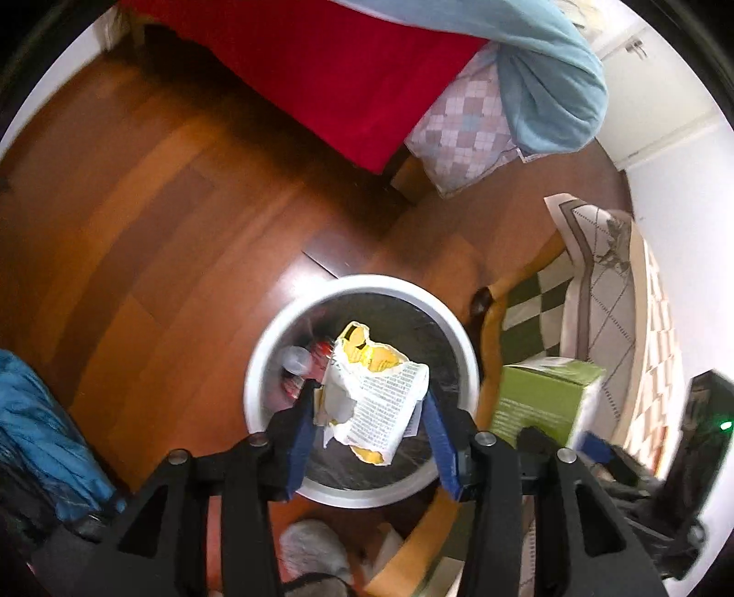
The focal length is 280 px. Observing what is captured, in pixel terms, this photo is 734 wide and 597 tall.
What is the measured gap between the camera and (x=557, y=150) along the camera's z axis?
260mm

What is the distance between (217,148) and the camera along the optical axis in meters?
0.491

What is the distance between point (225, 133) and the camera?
49.8 cm

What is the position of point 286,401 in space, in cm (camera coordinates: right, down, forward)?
(-12.1, 12.8, 38.0)

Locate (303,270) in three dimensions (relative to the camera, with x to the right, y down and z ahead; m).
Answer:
(-0.129, -0.080, 0.526)

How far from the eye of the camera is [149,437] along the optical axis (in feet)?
1.246

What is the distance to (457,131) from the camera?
1.075 ft

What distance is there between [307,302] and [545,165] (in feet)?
3.949

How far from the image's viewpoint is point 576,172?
1035 millimetres

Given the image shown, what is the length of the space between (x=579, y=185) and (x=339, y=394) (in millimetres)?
1542

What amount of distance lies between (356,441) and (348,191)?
0.572 metres

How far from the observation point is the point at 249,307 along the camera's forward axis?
0.485 m

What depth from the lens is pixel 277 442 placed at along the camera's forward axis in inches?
2.95

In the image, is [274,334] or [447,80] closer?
[274,334]

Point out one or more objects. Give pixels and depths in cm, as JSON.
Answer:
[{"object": "white round trash bin", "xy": [367, 285], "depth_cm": 26.9}, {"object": "wooden floor", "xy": [152, 206], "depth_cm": 43.1}, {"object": "crumpled yellow-and-white wrapper", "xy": [374, 399], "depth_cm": 10.7}]

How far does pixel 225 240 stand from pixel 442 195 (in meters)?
0.411

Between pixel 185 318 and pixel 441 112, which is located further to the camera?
pixel 185 318

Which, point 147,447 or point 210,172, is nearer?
point 147,447
